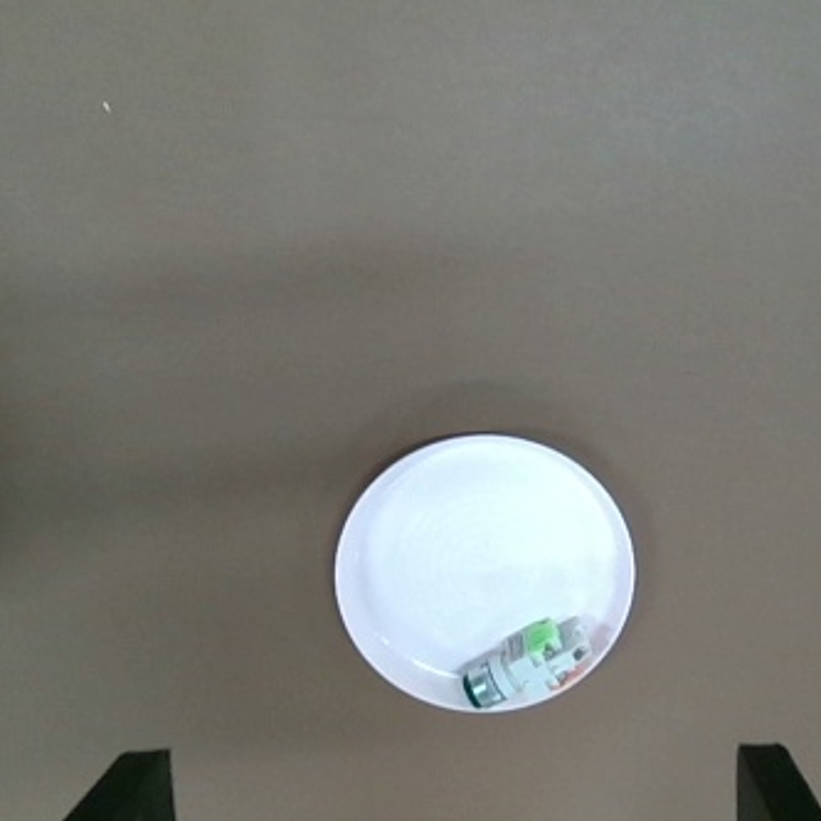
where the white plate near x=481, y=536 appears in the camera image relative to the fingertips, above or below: Above.
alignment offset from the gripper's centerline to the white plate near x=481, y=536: Left 0.008 meters, down 0.064 meters.
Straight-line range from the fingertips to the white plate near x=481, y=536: 0.432 meters.
